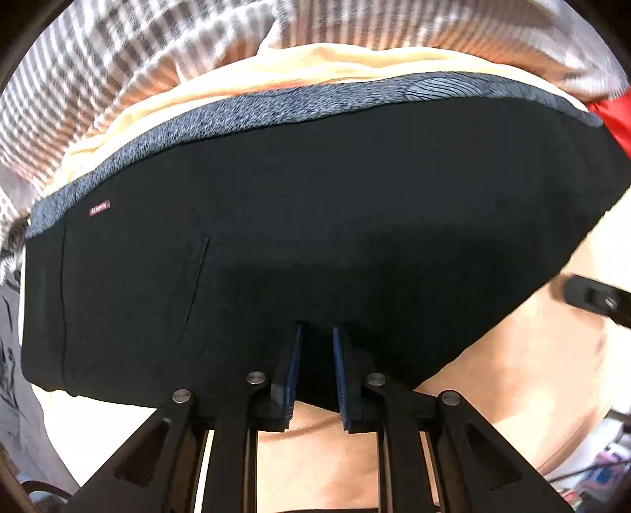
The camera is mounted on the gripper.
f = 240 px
Q1. How far away from the viewer does the point at (383, 189) sit? A rough figure will do.
A1. 15 centimetres

Q2. Guess how far the point at (169, 92) is from the lens. A rough figure will do.
A2. 17 centimetres

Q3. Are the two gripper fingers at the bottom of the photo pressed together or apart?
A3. The two gripper fingers are apart, with a gap between them.

Q4. Which lies at the greater depth: the point at (414, 122) or the point at (137, 405)?
A4. the point at (414, 122)

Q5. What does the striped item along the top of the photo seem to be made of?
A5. It seems to be made of woven fabric.

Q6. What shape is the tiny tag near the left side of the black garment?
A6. A small rectangle

